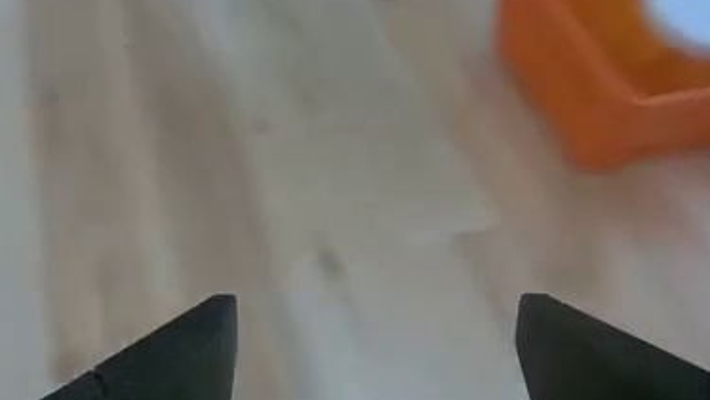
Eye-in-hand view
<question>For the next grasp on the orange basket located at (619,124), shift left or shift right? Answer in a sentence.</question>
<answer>In this image, the orange basket located at (619,124) sits on the gripper's right.</answer>
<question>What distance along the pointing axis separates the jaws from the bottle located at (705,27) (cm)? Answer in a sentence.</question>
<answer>Only counting the approach direction, the bottle located at (705,27) is forward of the fingertip plane by 15.6 cm.</answer>
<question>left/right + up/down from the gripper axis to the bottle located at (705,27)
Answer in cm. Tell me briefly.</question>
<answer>You'd move 14.0 cm to the right and 3.9 cm up.</answer>
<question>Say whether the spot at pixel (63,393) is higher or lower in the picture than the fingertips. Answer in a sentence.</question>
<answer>In the picture, the spot at pixel (63,393) appears lower than the fingertips.</answer>
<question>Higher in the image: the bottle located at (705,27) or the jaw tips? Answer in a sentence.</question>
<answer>The bottle located at (705,27) is higher in the image.</answer>
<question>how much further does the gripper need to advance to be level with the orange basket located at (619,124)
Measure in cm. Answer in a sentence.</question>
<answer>For the fingertips to be even with the orange basket located at (619,124), the arm must advance 14.3 cm.</answer>
